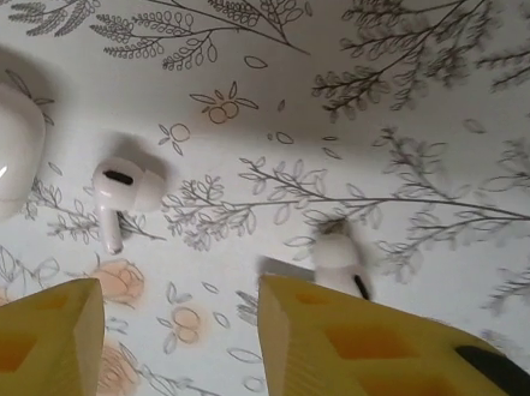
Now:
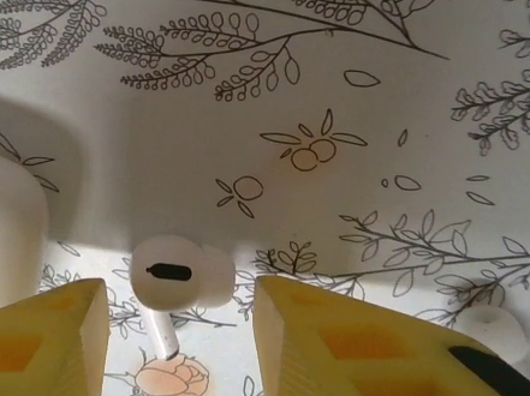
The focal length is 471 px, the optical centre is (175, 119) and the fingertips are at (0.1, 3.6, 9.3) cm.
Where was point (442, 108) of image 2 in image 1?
[306, 87]
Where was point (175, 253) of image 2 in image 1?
[125, 172]
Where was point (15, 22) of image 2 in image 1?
[41, 5]
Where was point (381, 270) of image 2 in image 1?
[267, 202]
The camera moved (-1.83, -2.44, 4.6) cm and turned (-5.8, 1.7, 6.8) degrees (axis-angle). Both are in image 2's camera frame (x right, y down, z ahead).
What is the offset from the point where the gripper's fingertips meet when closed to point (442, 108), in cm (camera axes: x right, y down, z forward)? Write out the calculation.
Same point in image 1: (306, 87)
Lens distortion: small
Corrected for the turn = (306, 87) rotated by (5.8, -1.7, -6.8) degrees = (285, 24)
Disparity in x = 285 − 442 = -157 px
Pixels from centre = 285 − 175 = 110 px
Depth = (focal length × move right − pixels from centre × move ahead) / disparity = (471 × (-1.83) − 110 × 4.6) / (-157) = (-861.93 − 506) / (-157) = -1367.93 / (-157) = 8.7 cm
Right of the camera = (x − centre x) × depth / focal length = (442 − 175) × 8.7 / 471 = 4.9 cm
Down from the camera = (y − centre y) × depth / focal length = (108 − 119) × 8.7 / 471 = -0.2 cm
Offset = (right, down, depth) − fingertips = (4.9, -0.2, 8.7) − (0.1, 3.6, 9.3) = (4.8, -3.8, -0.6) cm
Between the fingers? no
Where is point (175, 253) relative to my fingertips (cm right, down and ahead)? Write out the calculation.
Same point in image 1: (125, 172)
Lens distortion: small
Corrected for the turn = (125, 172) rotated by (5.8, -1.7, -6.8) degrees = (115, 131)
Disparity in y = 131 − 253 = -122 px
Pixels from centre = 131 − 119 = 12 px
Depth = (focal length × move down − pixels from centre × move ahead) / disparity = (471 × (-2.44) − 12 × 4.6) / (-122) = (-1149.24 − 55.2) / (-122) = -1204.44 / (-122) = 9.9 cm
Right of the camera = (x − centre x) × depth / focal length = (175 − 175) × 9.9 / 471 = 0.0 cm
Down from the camera = (y − centre y) × depth / focal length = (253 − 119) × 9.9 / 471 = 2.8 cm
Offset = (right, down, depth) − fingertips = (0.0, 2.8, 9.9) − (0.1, 3.6, 9.3) = (-0.1, -0.8, 0.6) cm
Between the fingers? maybe
